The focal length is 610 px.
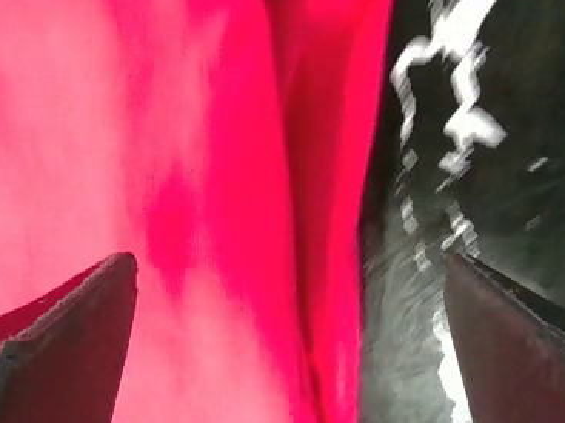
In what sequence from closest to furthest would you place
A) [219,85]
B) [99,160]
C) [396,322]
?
1. [219,85]
2. [99,160]
3. [396,322]

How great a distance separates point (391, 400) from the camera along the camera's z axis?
0.186 metres

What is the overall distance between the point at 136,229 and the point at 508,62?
0.102 m

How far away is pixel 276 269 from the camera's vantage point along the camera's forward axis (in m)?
0.147

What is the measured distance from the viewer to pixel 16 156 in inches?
6.51

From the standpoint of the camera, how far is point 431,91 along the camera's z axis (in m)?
0.153

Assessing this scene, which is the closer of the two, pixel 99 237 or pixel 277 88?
pixel 277 88

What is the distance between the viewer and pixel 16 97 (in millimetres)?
159

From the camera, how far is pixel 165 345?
0.164 metres

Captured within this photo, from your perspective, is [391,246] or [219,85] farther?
[391,246]

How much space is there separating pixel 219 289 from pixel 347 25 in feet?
0.232

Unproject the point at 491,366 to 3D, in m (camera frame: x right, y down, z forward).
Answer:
(0.040, 0.030, 0.116)

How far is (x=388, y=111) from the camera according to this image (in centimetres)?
15.8

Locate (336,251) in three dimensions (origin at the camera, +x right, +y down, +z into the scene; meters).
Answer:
(0.014, 0.010, 0.153)

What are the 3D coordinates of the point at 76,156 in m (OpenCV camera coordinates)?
(-0.054, -0.015, 0.158)

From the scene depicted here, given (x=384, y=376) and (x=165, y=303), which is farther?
(x=384, y=376)

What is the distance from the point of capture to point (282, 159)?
137 millimetres

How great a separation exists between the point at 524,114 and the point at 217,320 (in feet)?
0.304

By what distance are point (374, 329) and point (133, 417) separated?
7.4 centimetres

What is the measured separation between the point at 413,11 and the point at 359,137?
0.035m

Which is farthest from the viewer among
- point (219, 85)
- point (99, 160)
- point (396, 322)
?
point (396, 322)

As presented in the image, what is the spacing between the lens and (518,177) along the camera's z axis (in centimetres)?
15.3
